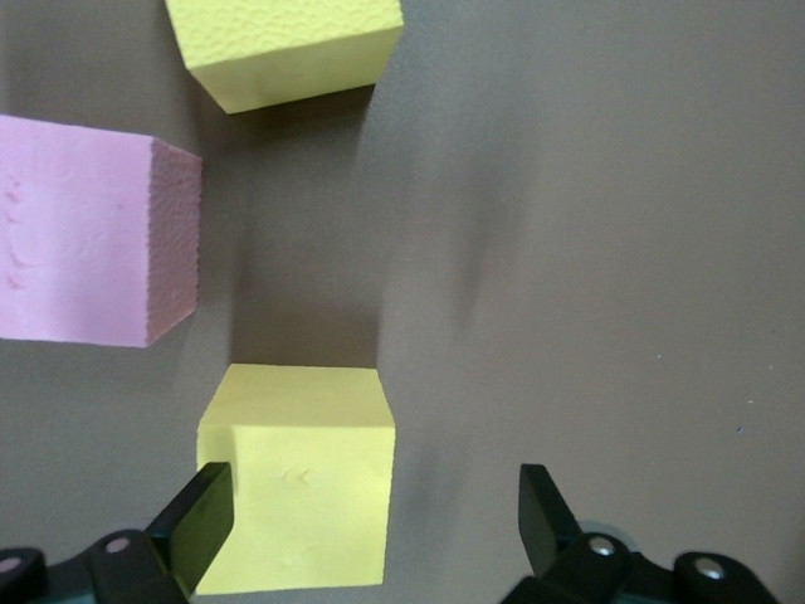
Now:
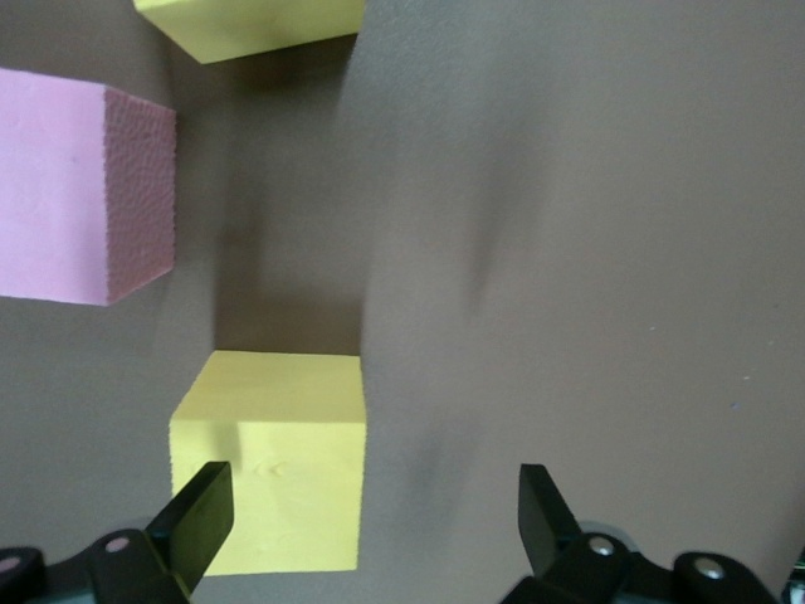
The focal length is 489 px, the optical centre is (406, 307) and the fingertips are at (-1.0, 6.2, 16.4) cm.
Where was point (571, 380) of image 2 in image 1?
[575, 401]
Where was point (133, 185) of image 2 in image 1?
[169, 229]
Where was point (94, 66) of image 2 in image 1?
[127, 118]
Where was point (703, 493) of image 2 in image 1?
[710, 509]
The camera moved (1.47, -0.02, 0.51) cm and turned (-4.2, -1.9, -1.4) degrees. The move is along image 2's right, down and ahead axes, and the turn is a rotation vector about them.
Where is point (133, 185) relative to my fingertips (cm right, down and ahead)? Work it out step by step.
Same point in image 1: (169, 229)
Lens distortion: small
With the camera's turn undone = (169, 229) rotated by (4.2, 1.9, 1.4) degrees = (188, 188)
Shift in x = 188 − 133 = 55 px
Pixels from centre = 188 − 406 = -218 px
Depth = (focal length × move right − pixels from centre × move ahead) / shift = (489 × 1.47 − (-218) × 0.51) / 55 = (718.83 − (-111.18)) / 55 = 830.01 / 55 = 15.1 cm
Right of the camera = (x − centre x) × depth / focal length = (133 − 406) × 15.1 / 489 = -8.4 cm
Down from the camera = (y − centre y) × depth / focal length = (185 − 307) × 15.1 / 489 = -3.8 cm
Offset = (right, down, depth) − fingertips = (-8.4, -3.8, 15.1) − (-1.0, 6.2, 16.4) = (-7.4, -10.0, -1.3) cm
Is that point where the fingertips would close? no
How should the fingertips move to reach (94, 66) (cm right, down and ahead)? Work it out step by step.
Same point in image 1: (127, 118)
Lens distortion: small
With the camera's turn undone = (127, 118) rotated by (4.2, 1.9, 1.4) degrees = (145, 73)
Shift in x = 145 − 94 = 51 px
Pixels from centre = 145 − 406 = -261 px
Depth = (focal length × move right − pixels from centre × move ahead) / shift = (489 × 1.47 − (-261) × 0.51) / 51 = (718.83 − (-133.11)) / 51 = 851.94 / 51 = 16.7 cm
Right of the camera ≈ -10.8 cm
Down from the camera ≈ -8.3 cm
Offset = (right, down, depth) − fingertips = (-10.8, -8.3, 16.7) − (-1.0, 6.2, 16.4) = (-9.8, -14.5, 0.3) cm
Is that point where the fingertips would close? no
